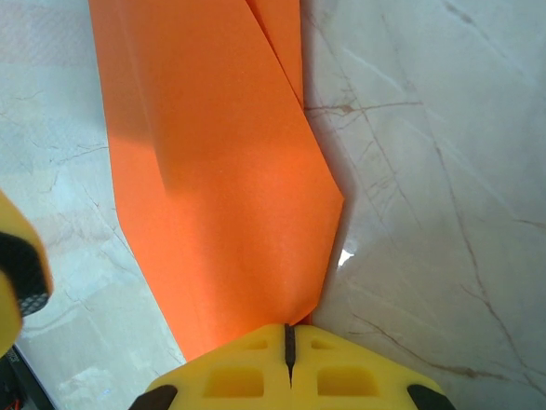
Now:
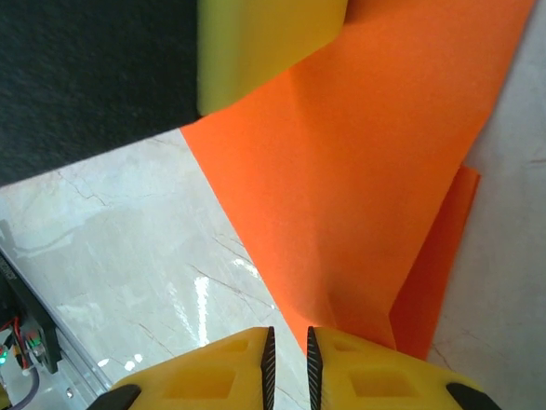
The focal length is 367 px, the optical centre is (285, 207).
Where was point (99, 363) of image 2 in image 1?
out of view
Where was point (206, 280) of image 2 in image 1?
hidden
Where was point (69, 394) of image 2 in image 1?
out of view
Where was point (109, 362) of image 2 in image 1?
out of view
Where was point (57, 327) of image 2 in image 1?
out of view
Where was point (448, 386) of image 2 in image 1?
on the gripper
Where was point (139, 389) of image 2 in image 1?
on the gripper
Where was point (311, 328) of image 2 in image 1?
on the gripper
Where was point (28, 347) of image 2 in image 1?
out of view
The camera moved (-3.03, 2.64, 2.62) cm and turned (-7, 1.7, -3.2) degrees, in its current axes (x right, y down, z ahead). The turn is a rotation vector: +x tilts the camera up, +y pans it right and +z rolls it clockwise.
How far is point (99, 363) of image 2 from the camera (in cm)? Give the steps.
Match in image 1: out of view, so can't triangulate
Depth ≈ 26.5 cm
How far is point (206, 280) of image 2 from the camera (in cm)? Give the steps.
Match in image 1: hidden, so can't triangulate
Depth ≈ 13.7 cm
